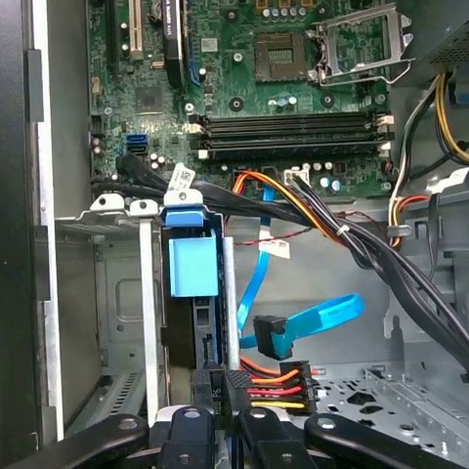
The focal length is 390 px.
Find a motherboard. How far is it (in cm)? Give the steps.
Location: (207, 85)
Edges: (90, 99), (388, 99)
Size in pixels = 388 - 90 = 298 px
Physical size: about 24.4 cm
Distance from the camera = focal length * physical size / size in pixels = 390 * 24.4 / 298 = 31.9 cm
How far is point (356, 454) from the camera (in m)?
0.10
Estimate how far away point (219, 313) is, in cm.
18.1
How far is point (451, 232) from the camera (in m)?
0.25
